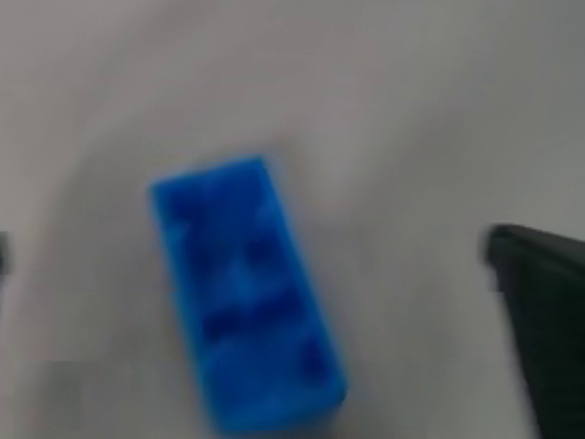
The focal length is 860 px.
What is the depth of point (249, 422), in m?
0.09
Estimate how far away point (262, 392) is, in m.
0.10
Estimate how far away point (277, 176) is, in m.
0.12
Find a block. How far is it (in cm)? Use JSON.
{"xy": [251, 295], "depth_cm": 10.2}
